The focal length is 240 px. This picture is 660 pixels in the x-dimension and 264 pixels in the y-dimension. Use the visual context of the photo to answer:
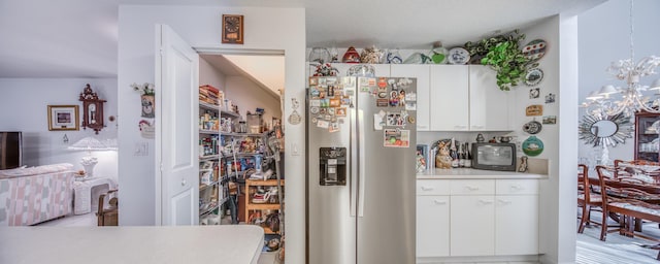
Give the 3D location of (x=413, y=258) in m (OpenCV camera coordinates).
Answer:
(0.69, 1.04, 2.00)

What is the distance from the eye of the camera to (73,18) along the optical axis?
7.40ft

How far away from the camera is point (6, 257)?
0.72 metres

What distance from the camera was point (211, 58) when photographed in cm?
323

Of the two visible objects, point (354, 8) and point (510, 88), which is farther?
point (510, 88)

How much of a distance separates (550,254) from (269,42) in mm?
3232

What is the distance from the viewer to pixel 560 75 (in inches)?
87.1

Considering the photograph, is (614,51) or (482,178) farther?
(614,51)

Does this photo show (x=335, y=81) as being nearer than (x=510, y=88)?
Yes

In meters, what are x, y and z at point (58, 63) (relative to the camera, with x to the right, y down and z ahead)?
(-4.13, -1.04, 3.68)

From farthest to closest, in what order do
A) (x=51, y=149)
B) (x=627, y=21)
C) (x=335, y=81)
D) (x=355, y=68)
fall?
(x=51, y=149)
(x=627, y=21)
(x=355, y=68)
(x=335, y=81)

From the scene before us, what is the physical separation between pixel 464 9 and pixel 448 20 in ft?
0.58

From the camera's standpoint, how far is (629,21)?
12.4 ft

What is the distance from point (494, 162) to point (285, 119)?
2.28 meters

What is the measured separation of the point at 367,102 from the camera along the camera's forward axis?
199cm

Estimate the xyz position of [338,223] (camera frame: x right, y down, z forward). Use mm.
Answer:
(72, 749, 1988)

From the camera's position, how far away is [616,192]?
120 inches

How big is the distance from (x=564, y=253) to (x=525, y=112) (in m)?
1.34

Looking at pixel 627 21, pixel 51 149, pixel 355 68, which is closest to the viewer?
pixel 355 68

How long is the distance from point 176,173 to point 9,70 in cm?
509

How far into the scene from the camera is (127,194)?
6.58ft

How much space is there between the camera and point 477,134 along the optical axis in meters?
2.88

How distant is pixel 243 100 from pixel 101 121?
2918mm
